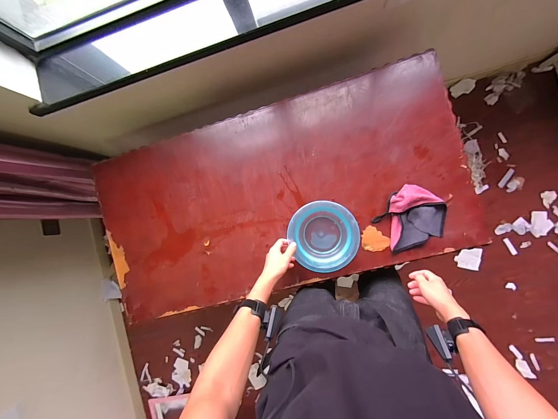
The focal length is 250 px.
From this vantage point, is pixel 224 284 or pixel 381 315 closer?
pixel 381 315

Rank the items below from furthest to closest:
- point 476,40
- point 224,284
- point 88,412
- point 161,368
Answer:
point 161,368 > point 88,412 > point 476,40 > point 224,284

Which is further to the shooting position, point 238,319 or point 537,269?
point 537,269

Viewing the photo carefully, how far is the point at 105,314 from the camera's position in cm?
166.2

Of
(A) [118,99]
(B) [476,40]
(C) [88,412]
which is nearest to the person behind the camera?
(A) [118,99]

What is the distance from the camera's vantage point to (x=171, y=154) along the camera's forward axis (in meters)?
0.837

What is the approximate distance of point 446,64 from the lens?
1348 mm

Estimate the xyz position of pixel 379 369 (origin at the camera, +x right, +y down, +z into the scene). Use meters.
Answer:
(0.134, 0.213, 0.332)

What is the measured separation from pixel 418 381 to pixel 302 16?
2.507 ft

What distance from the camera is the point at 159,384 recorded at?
5.555 feet

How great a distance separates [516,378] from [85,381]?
6.554 ft

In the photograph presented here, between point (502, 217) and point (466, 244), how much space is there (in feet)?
3.170

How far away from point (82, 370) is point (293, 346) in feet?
5.581

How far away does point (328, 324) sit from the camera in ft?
1.608

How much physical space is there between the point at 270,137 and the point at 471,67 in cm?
130.7

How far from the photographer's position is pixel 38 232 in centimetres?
128.6

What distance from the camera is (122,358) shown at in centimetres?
168.4

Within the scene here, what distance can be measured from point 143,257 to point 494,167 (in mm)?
1797

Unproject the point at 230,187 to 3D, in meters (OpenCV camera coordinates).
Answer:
(-0.159, -0.072, 0.814)

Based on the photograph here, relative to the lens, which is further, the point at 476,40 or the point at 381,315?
the point at 476,40

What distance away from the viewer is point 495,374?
0.387m

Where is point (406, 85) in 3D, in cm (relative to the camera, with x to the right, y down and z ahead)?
(37.5, -36.6, 73.1)

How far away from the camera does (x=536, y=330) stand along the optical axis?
133.4cm
